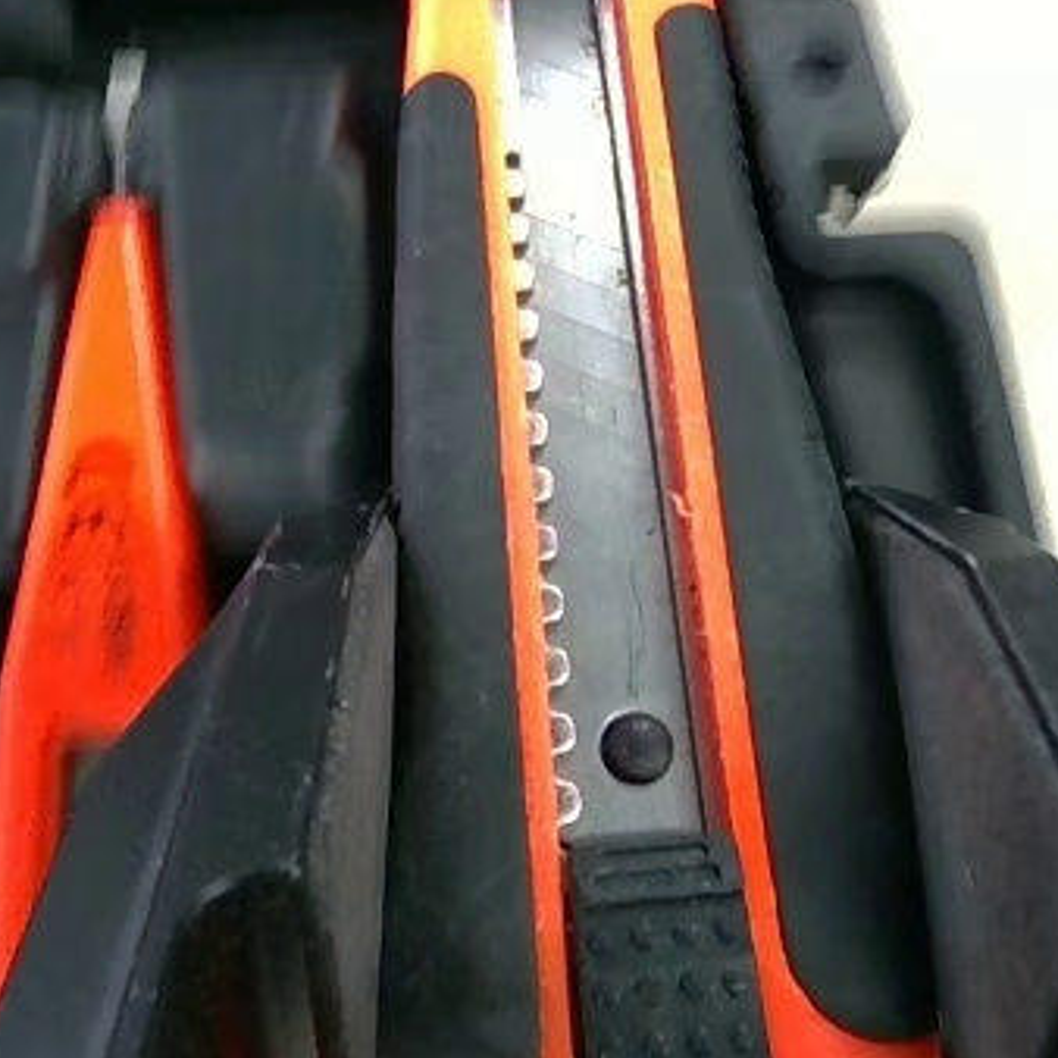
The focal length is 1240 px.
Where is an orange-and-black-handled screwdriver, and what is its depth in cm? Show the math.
Location: (111, 608)
Edge pixels: (29, 540), (201, 572)
Size in the image = √((201 − 29)² + (572 − 540)²) = 175 px
True size ≈ 1.5 cm
Distance = focal length × true size / size in the image = 1240 × 1.5 / 175 = 10.6 cm
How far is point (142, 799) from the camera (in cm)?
6.2
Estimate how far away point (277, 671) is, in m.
0.070
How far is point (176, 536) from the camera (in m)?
0.107
